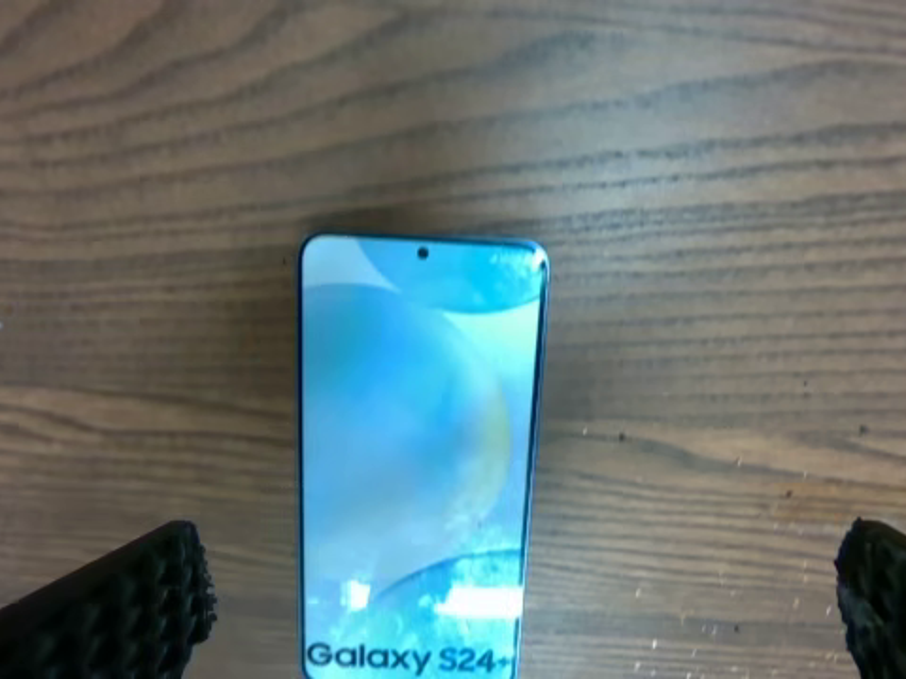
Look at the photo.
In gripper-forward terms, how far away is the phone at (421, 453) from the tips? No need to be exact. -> 9cm
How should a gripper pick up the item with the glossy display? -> Gently, by its long side edges
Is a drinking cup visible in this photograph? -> No, there is no cup.
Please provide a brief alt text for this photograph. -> Galaxy S24+ phone lying on a wood-grain surface
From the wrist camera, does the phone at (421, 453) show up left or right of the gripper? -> left
